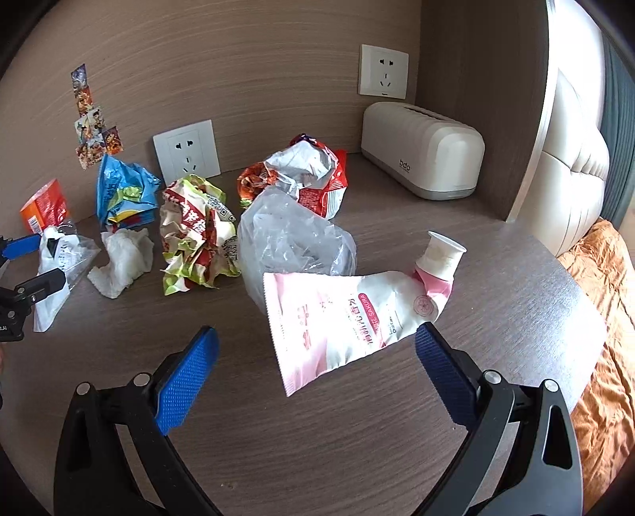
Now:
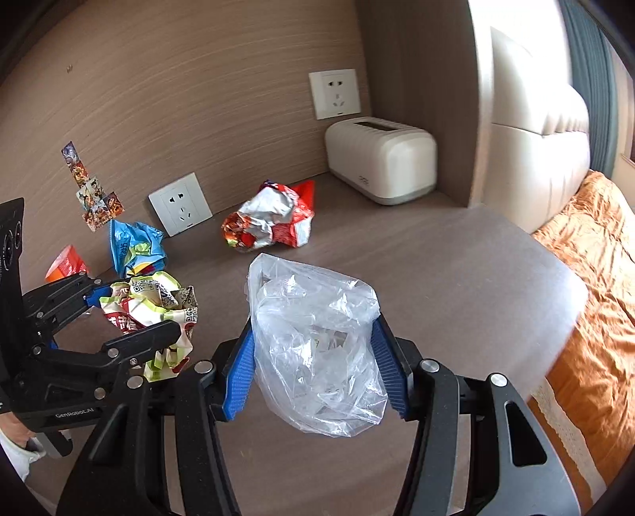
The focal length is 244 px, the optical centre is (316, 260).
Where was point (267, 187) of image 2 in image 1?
[303, 140]
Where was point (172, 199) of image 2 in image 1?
[178, 145]
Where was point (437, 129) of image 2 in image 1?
[488, 133]
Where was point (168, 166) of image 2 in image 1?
[183, 108]
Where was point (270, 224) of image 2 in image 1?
[299, 186]
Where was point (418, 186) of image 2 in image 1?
[460, 186]
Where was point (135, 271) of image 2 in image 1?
[118, 218]
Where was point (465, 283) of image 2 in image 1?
[507, 301]
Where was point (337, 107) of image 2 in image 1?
[383, 87]
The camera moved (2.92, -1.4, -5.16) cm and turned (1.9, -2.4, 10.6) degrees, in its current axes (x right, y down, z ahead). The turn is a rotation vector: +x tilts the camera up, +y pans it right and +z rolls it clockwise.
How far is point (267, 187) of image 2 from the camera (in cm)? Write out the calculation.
Same point in image 1: (303, 140)
Lens distortion: too large to triangulate
Estimated depth ≈ 23.9 cm
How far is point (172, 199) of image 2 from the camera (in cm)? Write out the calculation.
Same point in image 1: (178, 145)
Lens distortion: too large to triangulate
Estimated depth ≈ 32.9 cm
